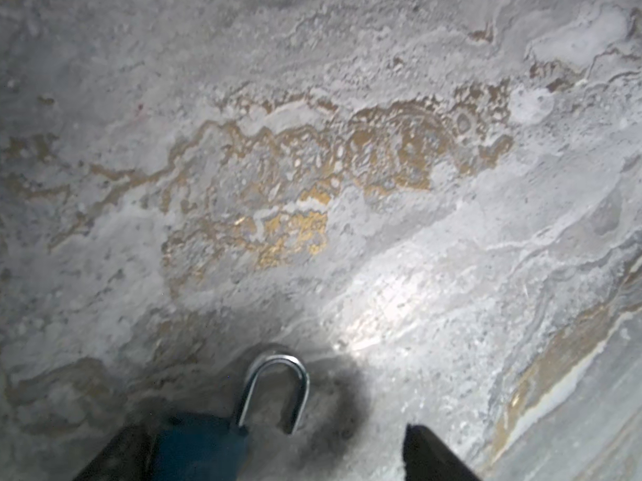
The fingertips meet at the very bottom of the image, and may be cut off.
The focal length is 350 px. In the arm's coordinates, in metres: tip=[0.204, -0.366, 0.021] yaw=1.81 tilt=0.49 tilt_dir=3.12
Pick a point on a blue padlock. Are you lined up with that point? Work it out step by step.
Blue padlock: at (200, 448)
Where the gripper would land: (268, 430)
Offset right in the picture ~ -0.019 m
Offset up in the picture ~ 0.002 m
Picture right, in the arm's axes = (cos(yaw), sin(yaw)) = (cos(1.81), sin(1.81)) = (-0.237, 0.972)
Picture up, in the arm's axes = (-sin(yaw), cos(yaw)) = (-0.972, -0.237)
Move = offset right * picture right + offset up * picture up = -0.019 * (-0.237, 0.972) + 0.002 * (-0.972, -0.237) = (0.003, -0.019) m
Target = tip + move = (0.204, -0.366) + (0.003, -0.019) = (0.207, -0.385) m
Length of the move = sqrt(0.003**2 + (-0.019)**2) = 0.019 m
Lined up (within 0.02 m)? 0.019 < 0.02, so yes
